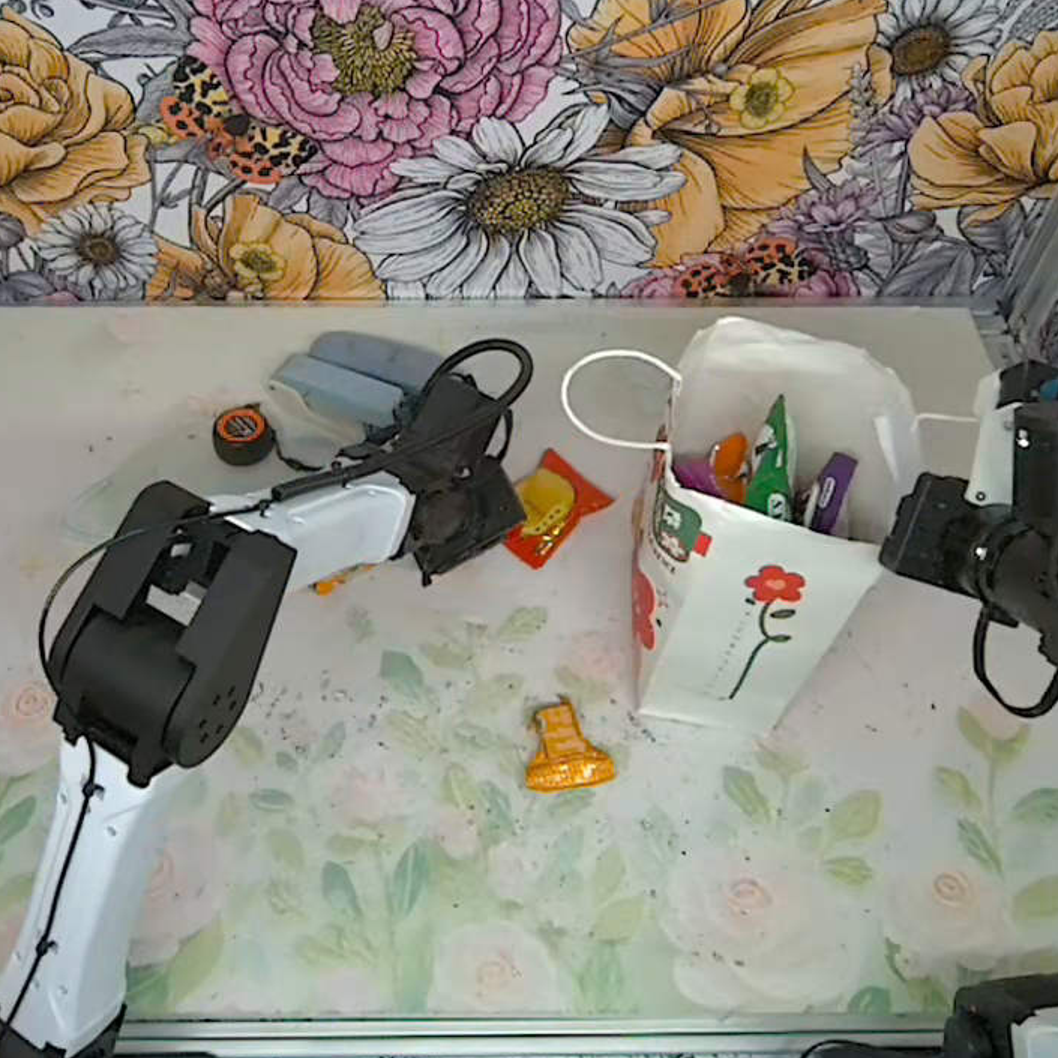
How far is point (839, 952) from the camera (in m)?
0.828
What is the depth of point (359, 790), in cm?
89.7
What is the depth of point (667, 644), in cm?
85.5
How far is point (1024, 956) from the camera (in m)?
0.825
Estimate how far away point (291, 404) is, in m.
1.122
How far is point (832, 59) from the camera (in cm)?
104.3
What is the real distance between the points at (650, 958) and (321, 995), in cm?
23.6
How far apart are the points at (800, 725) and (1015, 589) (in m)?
0.357
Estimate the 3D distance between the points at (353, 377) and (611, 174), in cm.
33.2
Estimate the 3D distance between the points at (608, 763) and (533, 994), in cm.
17.9
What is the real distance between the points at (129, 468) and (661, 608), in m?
0.532
